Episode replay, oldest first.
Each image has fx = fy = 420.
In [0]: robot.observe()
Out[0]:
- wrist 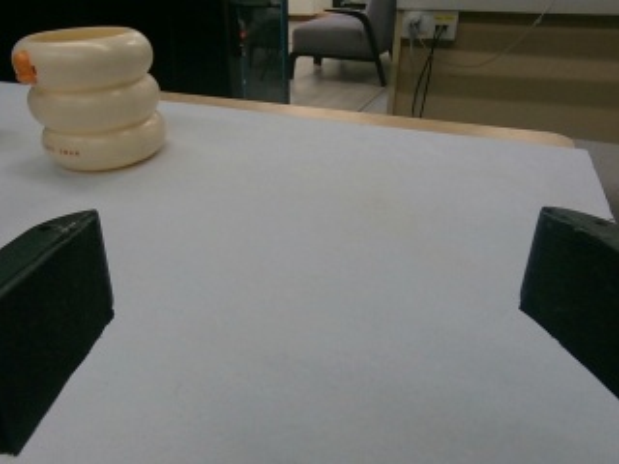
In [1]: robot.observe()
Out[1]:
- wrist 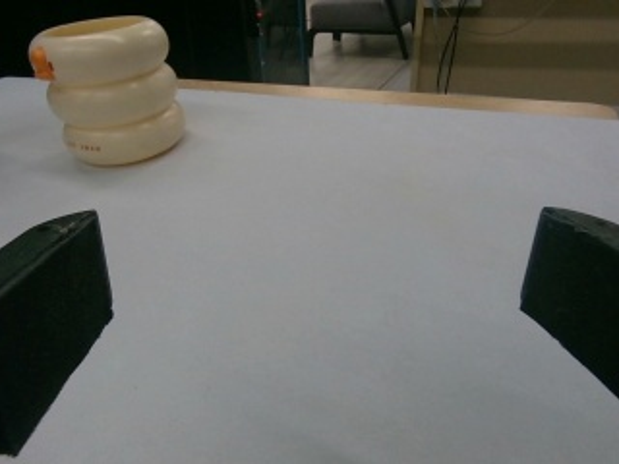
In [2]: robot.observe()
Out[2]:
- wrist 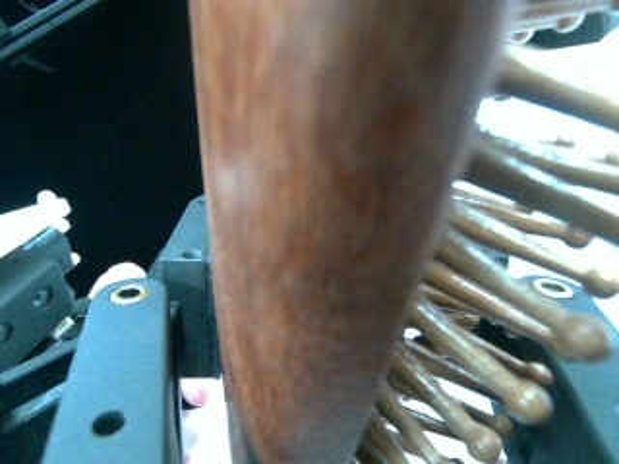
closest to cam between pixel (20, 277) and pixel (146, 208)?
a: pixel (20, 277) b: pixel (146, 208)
a

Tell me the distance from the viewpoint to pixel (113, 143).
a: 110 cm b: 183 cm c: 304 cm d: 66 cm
a

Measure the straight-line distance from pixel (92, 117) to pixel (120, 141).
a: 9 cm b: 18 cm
a

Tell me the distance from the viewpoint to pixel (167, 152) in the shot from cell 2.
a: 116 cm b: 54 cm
a

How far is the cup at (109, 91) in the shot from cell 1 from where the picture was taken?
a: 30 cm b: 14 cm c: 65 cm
a

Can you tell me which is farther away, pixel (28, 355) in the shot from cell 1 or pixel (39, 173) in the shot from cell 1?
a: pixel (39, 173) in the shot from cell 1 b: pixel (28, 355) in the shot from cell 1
a

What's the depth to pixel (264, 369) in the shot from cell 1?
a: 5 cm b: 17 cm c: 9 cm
b

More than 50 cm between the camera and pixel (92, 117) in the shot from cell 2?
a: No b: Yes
b

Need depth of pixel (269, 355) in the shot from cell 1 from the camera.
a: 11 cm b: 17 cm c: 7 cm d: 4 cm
b

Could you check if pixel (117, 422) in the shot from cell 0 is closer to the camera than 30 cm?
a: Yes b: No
a

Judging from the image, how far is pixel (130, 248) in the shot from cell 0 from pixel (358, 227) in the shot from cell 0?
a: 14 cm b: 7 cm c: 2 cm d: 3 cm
a

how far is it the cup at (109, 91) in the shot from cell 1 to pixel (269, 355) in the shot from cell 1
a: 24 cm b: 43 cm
a

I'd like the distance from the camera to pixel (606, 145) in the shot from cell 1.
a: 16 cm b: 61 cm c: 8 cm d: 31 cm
d

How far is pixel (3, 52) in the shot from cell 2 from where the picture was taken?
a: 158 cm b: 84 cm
b

